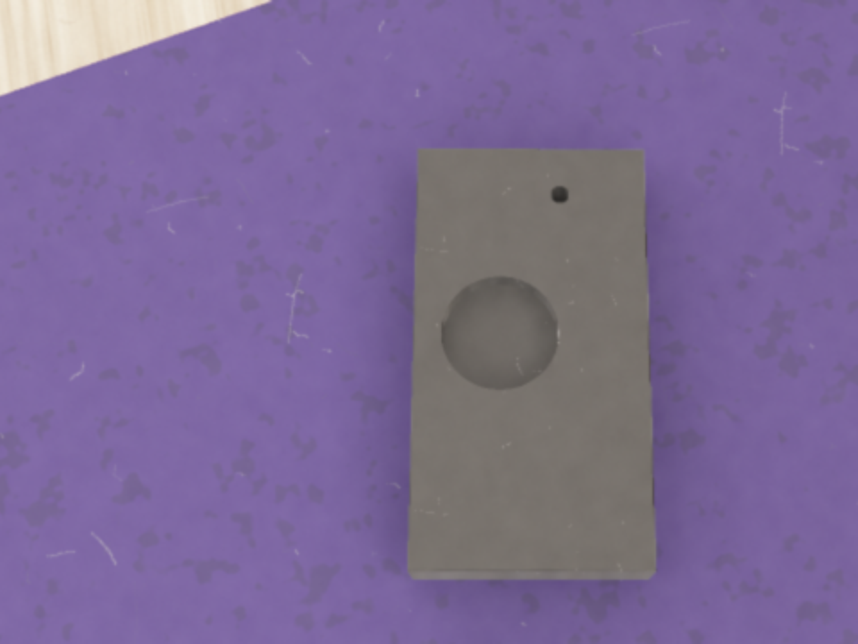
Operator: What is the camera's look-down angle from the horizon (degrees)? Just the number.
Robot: 73
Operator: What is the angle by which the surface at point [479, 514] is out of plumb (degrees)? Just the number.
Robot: 90
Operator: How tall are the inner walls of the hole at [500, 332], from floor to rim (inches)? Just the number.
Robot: 0.3
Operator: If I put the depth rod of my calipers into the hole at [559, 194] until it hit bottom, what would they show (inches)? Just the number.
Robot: 0.4
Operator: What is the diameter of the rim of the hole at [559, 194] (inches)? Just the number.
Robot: 0.2
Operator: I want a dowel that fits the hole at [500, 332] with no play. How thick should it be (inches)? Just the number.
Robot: 1.3
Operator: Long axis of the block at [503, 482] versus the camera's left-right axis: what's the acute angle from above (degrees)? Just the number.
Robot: 89
